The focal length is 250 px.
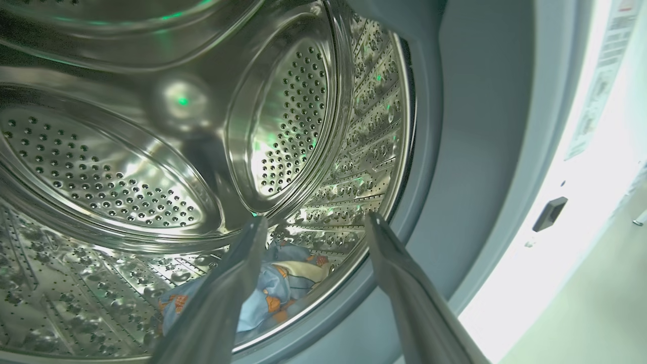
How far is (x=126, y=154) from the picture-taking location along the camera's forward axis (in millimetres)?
352

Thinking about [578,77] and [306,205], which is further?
[306,205]

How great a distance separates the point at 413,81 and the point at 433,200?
0.077m

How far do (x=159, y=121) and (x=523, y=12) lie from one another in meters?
0.401

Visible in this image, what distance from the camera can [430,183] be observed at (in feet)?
0.553

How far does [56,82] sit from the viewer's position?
0.931 feet

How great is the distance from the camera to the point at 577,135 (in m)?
0.117

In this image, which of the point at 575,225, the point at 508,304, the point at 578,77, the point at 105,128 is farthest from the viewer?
the point at 105,128

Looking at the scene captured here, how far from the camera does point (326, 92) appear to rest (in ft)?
1.395

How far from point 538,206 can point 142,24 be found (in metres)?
0.406

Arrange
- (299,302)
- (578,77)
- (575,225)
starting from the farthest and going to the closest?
(299,302) → (575,225) → (578,77)

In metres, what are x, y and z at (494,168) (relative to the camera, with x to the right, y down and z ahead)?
(0.083, -0.003, 0.118)

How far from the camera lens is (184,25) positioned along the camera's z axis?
28.8cm

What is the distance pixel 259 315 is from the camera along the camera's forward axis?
0.239 m

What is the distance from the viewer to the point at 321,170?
18.66 inches

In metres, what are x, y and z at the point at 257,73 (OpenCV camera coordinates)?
(-0.092, -0.148, 0.359)

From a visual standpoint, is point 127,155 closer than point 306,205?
Yes

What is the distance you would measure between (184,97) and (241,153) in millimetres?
119

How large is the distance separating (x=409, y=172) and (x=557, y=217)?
100 millimetres

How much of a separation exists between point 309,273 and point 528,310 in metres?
0.203

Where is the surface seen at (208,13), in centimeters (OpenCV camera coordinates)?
(-13.2, -19.1, 28.7)

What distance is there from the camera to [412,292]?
2.65 inches

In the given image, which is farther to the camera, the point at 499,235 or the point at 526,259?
the point at 526,259
